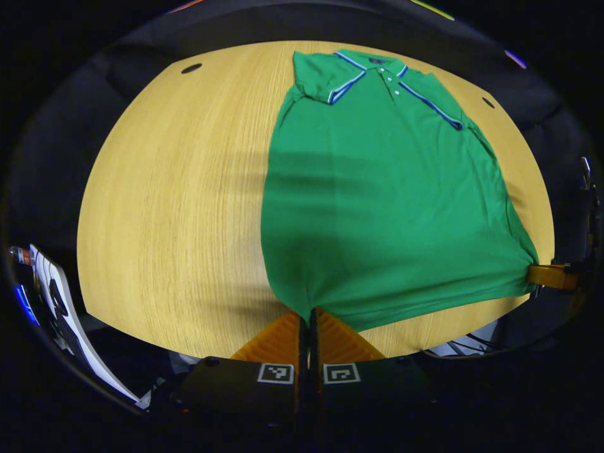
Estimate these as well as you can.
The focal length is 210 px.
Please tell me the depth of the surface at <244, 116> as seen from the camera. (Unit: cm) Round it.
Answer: ~25 centimeters.
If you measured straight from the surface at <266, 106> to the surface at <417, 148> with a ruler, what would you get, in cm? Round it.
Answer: ~23 centimeters.
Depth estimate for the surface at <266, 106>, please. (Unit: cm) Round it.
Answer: ~25 centimeters.
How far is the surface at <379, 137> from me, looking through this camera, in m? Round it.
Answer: ~0.24 meters.
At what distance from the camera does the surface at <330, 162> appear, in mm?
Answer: ~229 millimeters.
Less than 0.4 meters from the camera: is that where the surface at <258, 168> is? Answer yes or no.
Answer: Yes.
